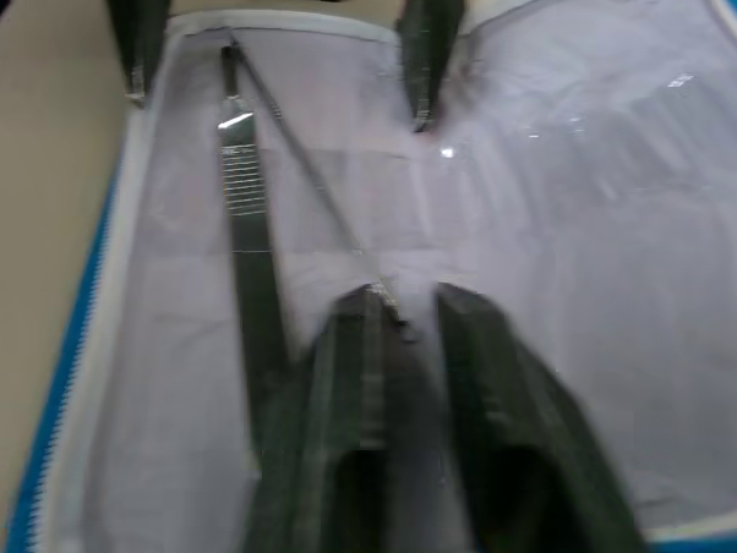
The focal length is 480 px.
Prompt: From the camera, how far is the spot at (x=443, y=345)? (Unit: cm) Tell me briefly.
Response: 8.7cm.

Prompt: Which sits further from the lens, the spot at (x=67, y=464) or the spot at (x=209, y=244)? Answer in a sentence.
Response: The more distant is the spot at (x=209, y=244).

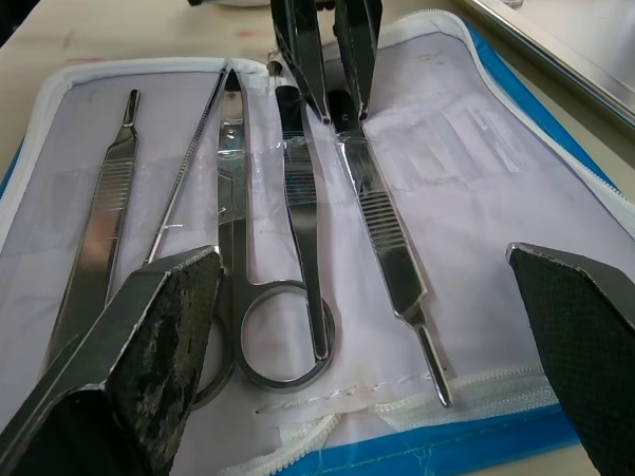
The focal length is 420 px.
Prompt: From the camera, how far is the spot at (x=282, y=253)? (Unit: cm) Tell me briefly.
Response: 11.3cm.

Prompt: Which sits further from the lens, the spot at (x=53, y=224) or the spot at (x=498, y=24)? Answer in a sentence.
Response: The more distant is the spot at (x=498, y=24).

